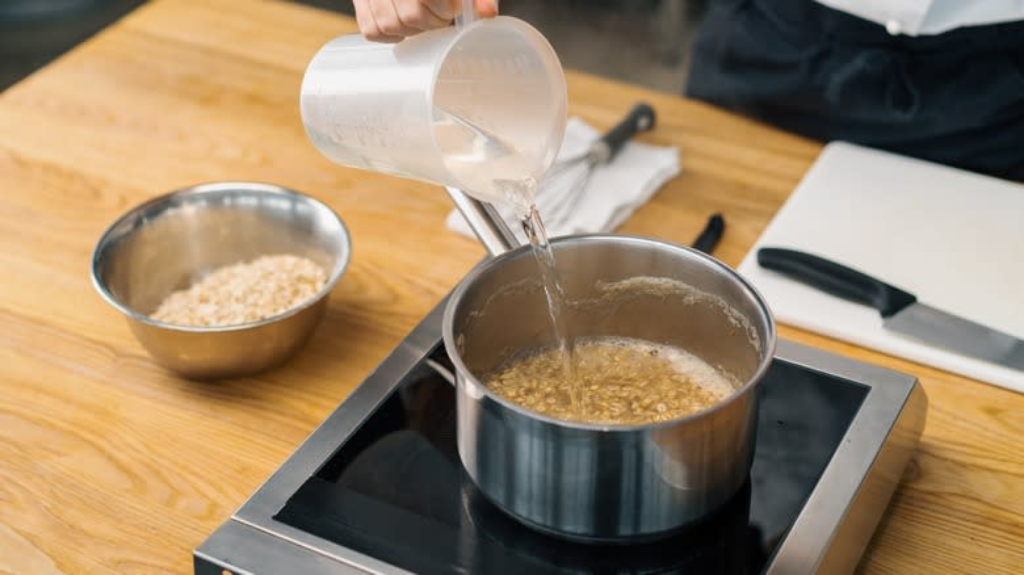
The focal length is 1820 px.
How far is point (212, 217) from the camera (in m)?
1.296
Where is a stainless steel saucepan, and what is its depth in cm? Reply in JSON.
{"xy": [604, 454], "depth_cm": 97.8}
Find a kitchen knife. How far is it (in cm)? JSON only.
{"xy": [897, 309], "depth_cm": 125.2}
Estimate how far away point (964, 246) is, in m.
1.336
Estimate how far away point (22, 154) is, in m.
1.481
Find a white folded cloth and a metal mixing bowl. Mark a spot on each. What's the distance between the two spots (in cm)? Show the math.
White folded cloth: at (600, 187), depth ≈ 142.0 cm
Metal mixing bowl: at (210, 246), depth ≈ 130.5 cm
Gap across the image ≈ 28.9 cm
Depth gap = 142.0 - 130.5 = 11.5 cm
Straight-line distance = √(gap across the image² + depth gap²) = √(28.9² + 11.5²) = 31.1 cm
